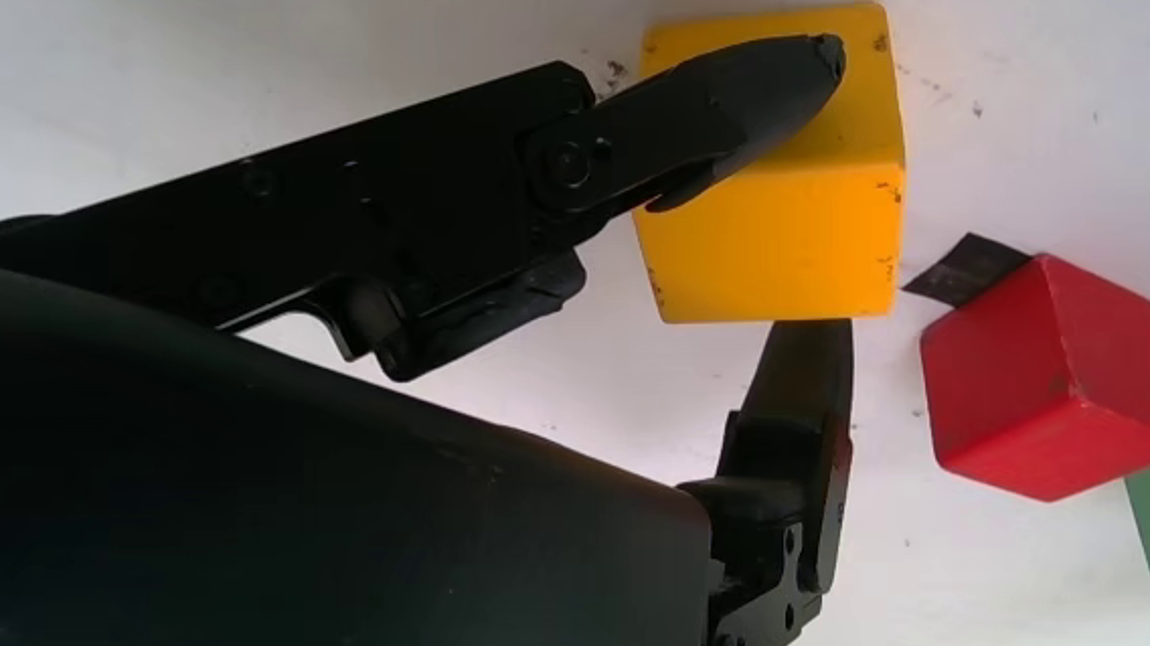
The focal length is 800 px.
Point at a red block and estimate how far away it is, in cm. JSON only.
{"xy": [1057, 393], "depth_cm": 19.1}
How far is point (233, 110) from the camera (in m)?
0.192
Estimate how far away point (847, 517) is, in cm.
37.4
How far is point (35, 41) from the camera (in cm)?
17.8
